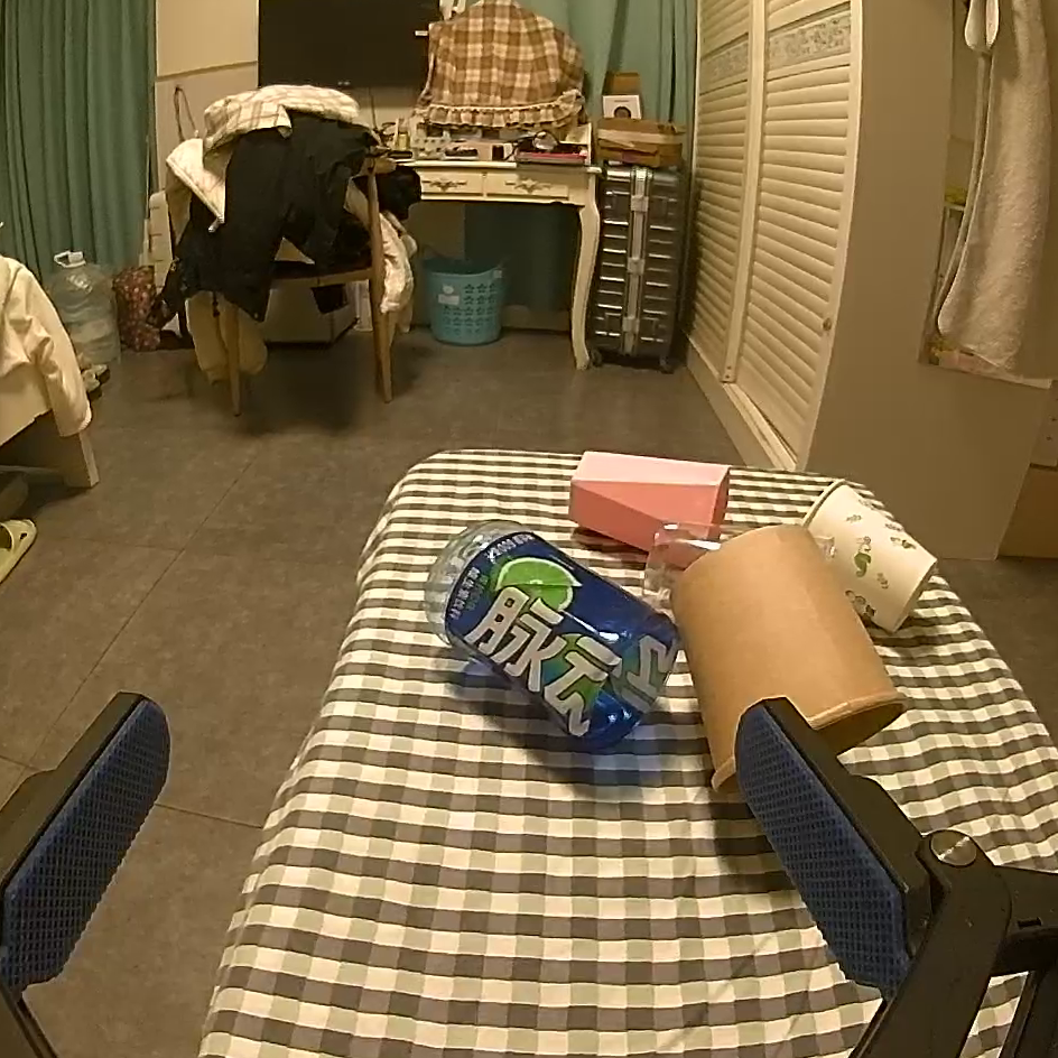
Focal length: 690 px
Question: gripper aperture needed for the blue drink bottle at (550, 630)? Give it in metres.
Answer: 0.059

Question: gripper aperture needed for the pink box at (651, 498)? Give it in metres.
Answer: 0.060

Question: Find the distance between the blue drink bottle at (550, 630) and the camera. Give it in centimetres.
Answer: 28.4

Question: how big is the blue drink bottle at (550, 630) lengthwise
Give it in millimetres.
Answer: 124

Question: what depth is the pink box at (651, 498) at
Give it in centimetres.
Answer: 41.1

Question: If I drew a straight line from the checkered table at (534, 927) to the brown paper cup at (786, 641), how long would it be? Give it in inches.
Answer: 5.5

